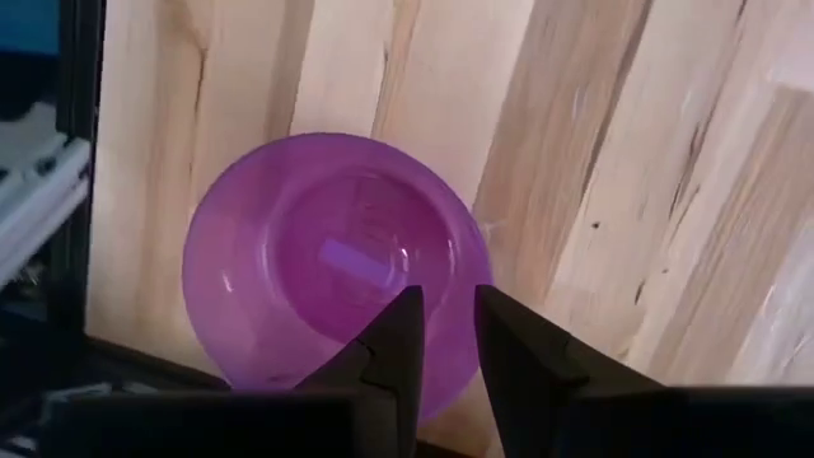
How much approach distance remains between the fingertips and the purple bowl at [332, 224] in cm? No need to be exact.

9 cm

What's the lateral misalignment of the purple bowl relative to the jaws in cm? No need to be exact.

left: 5 cm

